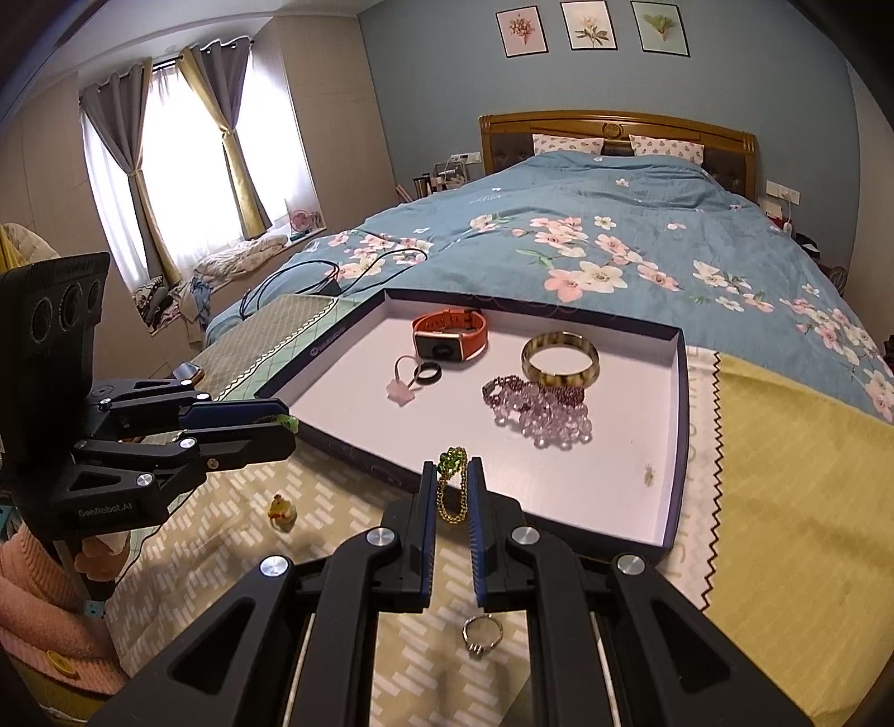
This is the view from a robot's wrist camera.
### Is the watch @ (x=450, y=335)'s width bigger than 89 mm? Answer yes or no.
No

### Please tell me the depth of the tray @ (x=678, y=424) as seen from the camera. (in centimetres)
Around 17.6 cm

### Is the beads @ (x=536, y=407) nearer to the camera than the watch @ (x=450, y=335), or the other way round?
The beads

